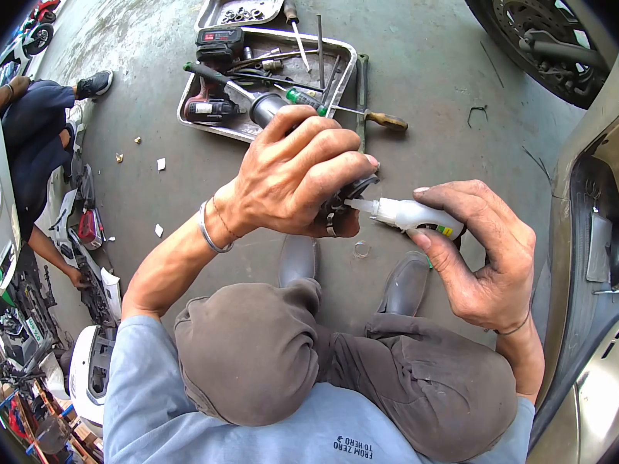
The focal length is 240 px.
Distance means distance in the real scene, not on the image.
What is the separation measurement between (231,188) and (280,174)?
0.081m

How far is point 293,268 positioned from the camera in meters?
0.518

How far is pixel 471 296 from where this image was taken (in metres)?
0.125

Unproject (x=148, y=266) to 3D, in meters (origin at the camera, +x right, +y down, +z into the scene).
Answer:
(-0.201, 0.041, 0.246)

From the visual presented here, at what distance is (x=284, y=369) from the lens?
0.456ft

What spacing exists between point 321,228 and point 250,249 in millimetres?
431

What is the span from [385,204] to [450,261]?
6.1 cm

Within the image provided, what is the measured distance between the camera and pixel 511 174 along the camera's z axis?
0.423m

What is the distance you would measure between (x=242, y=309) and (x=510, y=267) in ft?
0.588

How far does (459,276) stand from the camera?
0.136 meters

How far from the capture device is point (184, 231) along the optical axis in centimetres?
23.3

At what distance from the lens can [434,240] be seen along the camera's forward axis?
5.79 inches

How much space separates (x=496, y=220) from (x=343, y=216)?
0.111 metres

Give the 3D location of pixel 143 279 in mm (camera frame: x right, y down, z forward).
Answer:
(-210, 57, 241)

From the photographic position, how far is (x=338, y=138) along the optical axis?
134mm

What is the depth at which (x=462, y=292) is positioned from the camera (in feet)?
0.424

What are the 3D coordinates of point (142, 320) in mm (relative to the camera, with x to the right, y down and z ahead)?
(-206, 106, 223)
